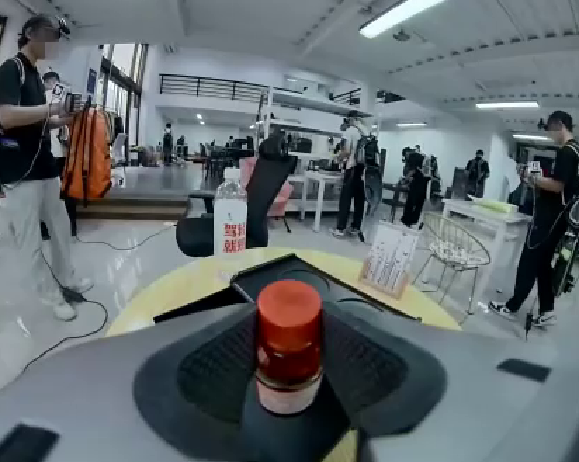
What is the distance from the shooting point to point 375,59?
286.4 centimetres

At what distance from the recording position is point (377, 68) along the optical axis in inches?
125.75

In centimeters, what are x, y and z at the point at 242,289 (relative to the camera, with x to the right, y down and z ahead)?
(-6.8, 8.7, 30.6)

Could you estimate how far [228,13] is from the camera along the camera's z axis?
189.8 cm

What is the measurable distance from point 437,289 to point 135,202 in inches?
140.17

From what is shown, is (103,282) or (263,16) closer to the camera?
(103,282)

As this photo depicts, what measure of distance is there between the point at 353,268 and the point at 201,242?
0.907 m

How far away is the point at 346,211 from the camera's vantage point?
264.5 centimetres

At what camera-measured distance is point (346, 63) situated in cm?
307.3

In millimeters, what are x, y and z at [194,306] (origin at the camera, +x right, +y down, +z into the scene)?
(-131, 108, 278)

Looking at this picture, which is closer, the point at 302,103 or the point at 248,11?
the point at 248,11

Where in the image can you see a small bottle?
(291, 347)

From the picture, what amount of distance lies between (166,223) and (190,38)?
2.802 metres

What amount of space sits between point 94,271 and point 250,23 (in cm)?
352.4

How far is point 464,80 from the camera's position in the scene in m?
2.722

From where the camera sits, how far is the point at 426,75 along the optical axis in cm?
293.7

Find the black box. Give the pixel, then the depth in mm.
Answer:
(274, 274), 351 mm

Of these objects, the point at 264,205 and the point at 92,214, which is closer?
the point at 264,205

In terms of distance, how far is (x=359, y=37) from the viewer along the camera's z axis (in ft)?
7.468
